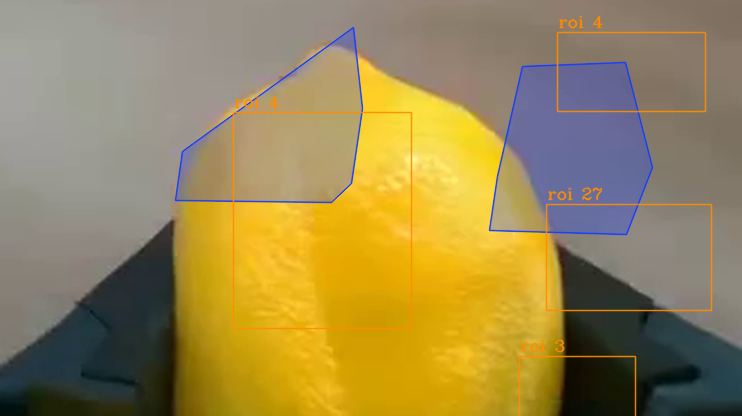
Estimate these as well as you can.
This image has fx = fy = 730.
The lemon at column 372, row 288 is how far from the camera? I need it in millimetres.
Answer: 71
